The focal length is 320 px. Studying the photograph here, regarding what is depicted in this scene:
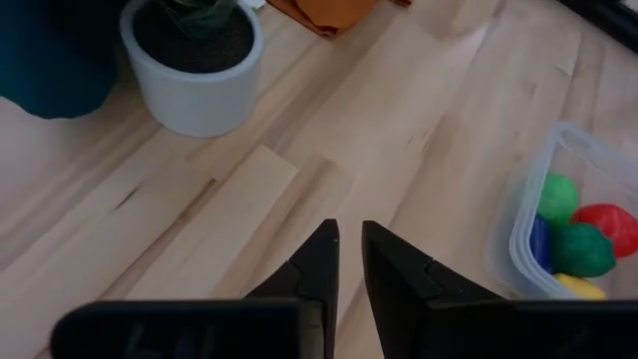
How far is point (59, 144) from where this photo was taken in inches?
9.42

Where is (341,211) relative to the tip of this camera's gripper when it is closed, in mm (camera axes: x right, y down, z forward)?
(7, 6, 171)

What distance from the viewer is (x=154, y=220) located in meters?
0.238

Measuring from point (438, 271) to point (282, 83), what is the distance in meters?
0.282

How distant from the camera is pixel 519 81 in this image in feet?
1.376

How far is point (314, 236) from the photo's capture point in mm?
91

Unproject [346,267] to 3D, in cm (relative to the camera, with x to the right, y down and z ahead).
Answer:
(2.1, 6.9, 26.3)

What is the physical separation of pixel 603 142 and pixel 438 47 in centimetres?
25.0

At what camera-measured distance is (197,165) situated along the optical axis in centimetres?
26.3

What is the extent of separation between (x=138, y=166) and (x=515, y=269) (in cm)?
34.3

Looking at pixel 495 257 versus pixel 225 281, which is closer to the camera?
pixel 225 281

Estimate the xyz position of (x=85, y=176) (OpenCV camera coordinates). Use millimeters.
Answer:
(-174, -5, 236)

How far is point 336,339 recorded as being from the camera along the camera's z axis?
0.240 metres

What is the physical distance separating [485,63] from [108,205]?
44.6 centimetres

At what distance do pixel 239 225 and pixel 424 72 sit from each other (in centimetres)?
27.6

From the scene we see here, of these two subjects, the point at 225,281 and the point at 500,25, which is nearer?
the point at 225,281

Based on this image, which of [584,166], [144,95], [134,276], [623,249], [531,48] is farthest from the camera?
[531,48]

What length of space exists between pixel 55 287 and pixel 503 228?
371 millimetres

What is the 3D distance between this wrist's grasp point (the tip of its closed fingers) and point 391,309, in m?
0.036

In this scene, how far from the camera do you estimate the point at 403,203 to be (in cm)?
30.0

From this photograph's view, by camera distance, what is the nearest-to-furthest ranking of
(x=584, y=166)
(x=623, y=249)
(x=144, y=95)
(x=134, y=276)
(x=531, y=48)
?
(x=134, y=276) → (x=144, y=95) → (x=623, y=249) → (x=584, y=166) → (x=531, y=48)

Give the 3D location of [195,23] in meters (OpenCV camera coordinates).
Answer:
(-0.077, -0.098, 0.197)

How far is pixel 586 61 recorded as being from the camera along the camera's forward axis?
48.4cm

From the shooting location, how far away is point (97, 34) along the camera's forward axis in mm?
210

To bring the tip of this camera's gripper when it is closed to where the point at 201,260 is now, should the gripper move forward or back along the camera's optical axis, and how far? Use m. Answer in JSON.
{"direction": "forward", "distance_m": 0.127}

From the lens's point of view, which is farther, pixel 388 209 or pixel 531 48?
pixel 531 48

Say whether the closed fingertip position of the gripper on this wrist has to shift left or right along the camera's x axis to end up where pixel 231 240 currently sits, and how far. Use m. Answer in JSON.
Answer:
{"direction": "left", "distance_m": 0.079}
